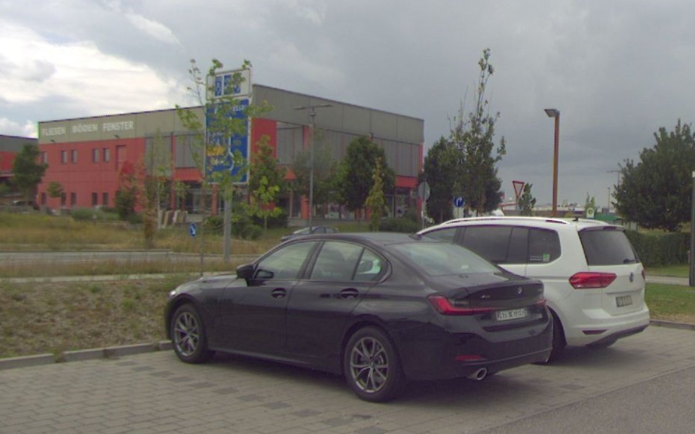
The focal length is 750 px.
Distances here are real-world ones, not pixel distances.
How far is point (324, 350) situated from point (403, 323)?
3.73 feet

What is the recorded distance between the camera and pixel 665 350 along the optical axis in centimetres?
880

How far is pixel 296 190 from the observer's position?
2296 inches

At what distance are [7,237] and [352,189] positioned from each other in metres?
26.8

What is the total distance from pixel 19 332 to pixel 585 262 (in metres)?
11.3

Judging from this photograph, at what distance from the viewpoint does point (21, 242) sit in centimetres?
3646

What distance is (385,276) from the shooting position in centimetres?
668

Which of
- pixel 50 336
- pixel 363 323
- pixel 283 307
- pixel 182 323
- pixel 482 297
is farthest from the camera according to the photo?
pixel 50 336

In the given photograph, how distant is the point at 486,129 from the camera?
67.5ft

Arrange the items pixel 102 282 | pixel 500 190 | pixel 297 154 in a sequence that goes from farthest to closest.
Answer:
1. pixel 500 190
2. pixel 297 154
3. pixel 102 282

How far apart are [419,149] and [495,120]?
196ft

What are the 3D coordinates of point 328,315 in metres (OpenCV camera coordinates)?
(-0.16, 0.86, 6.89)

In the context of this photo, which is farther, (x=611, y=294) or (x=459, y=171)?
(x=459, y=171)

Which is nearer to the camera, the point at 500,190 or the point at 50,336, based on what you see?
the point at 50,336

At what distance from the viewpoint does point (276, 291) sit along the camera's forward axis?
761 cm

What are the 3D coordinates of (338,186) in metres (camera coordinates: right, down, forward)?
(-0.54, -2.27, 59.05)

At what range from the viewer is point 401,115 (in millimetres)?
77587

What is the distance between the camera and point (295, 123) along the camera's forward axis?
68654 millimetres

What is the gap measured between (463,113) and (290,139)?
48722mm

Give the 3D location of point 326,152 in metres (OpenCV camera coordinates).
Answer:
(-1.48, -4.63, 57.04)

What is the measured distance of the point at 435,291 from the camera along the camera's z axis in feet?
20.4

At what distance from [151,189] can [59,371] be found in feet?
105
